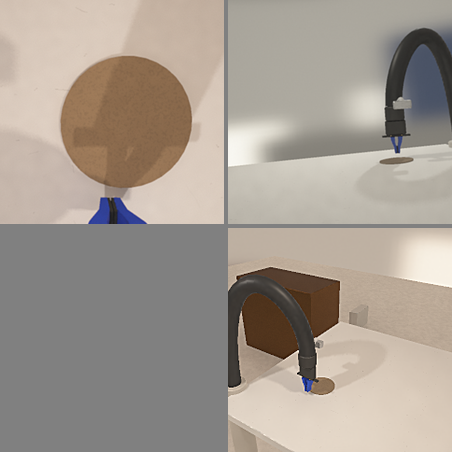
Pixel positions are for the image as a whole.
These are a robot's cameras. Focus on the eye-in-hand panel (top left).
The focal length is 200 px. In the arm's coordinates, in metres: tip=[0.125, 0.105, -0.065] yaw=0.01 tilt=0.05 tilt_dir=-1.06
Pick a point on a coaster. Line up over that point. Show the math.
Coaster: pixel (126, 121)
Going straight down, the gripper lands at: (107, 199)
Offset right in the picture: about 0.012 m
Offset up in the picture: about 0.066 m
Picture right, in the arm's axes = (cos(yaw), sin(yaw)) = (cos(0.01), sin(0.01)) = (1.000, 0.010)
Picture up, in the arm's axes = (-sin(yaw), cos(yaw)) = (-0.010, 1.000)
Move = offset right * picture right + offset up * picture up = 0.012 * (1.000, 0.010) + 0.066 * (-0.010, 1.000) = (0.011, 0.066) m
New position = tip + move = (0.125, 0.105) + (0.011, 0.066) = (0.136, 0.171) m
Distance to move = sqrt(0.011^2 + 0.066^2) = 0.067 m
Lined up already (within 0.02 m)? 0.067 >= 0.02, so no
